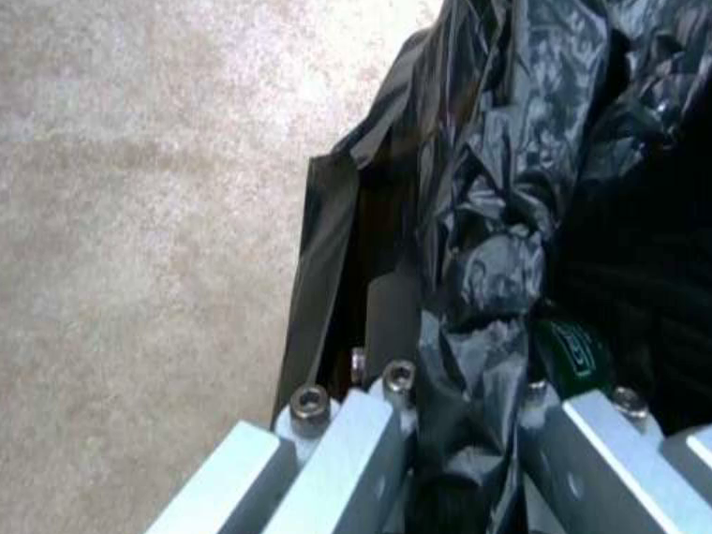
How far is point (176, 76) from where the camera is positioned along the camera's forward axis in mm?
554

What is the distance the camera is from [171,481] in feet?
1.35

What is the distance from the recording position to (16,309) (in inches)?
16.18

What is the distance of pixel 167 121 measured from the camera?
52.8 cm

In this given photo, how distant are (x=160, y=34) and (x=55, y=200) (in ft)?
0.67

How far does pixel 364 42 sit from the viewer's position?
0.70 m

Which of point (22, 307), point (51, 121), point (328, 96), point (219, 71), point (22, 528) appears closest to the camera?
point (22, 528)

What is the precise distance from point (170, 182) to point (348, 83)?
0.898 ft

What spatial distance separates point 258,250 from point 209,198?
0.07m

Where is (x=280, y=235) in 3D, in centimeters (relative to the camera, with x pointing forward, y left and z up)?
(53.3, 8.5, 2.7)

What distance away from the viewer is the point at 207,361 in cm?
45.7

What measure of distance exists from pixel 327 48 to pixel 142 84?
252 millimetres

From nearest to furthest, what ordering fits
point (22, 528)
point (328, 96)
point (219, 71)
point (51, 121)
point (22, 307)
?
1. point (22, 528)
2. point (22, 307)
3. point (51, 121)
4. point (219, 71)
5. point (328, 96)

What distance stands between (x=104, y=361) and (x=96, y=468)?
0.228ft

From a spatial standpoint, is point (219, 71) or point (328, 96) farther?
point (328, 96)

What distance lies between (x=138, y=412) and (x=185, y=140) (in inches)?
9.08

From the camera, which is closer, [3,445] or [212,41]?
[3,445]

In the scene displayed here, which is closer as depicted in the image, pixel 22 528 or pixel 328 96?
pixel 22 528

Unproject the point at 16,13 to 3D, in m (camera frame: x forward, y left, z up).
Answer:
(0.507, 0.354, 0.199)

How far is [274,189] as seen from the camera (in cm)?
55.1

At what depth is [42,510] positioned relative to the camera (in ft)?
1.23

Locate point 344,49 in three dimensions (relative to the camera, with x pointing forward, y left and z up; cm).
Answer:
(67.9, 1.6, 24.2)

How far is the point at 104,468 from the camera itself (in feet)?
1.30
